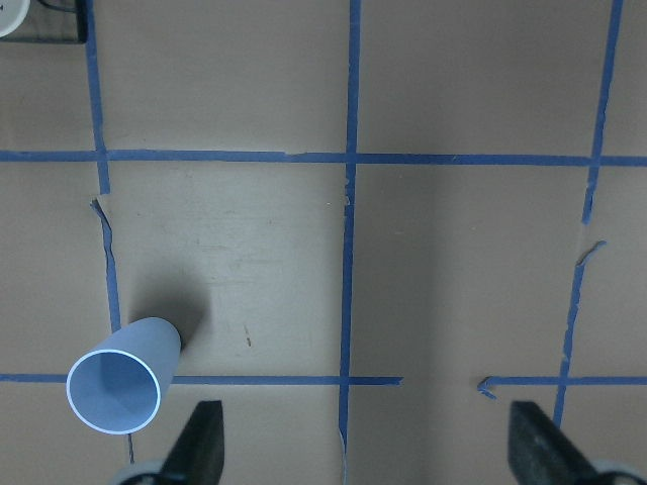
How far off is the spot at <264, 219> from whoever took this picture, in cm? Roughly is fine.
It's 47 cm away.

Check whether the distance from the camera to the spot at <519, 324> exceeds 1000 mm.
no

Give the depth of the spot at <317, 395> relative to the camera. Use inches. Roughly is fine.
About 20 in.

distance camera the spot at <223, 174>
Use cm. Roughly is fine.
46 cm.

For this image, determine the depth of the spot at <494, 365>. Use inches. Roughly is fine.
About 20 in from the camera.

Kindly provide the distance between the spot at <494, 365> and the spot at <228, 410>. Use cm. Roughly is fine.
30 cm

